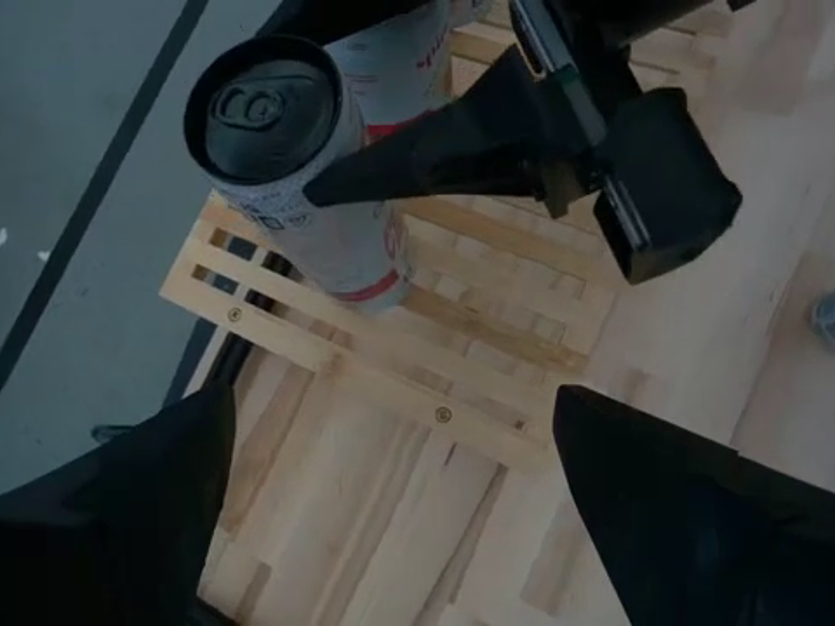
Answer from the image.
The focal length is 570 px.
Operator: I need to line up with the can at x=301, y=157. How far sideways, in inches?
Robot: The horizontal offset in the image from the tool tip to the can at x=301, y=157 is 1.1 inches left.
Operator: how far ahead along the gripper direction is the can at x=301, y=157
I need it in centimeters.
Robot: Counting only the direction the gripper points, the can at x=301, y=157 is ahead of the jaw tips by 8.3 centimeters.
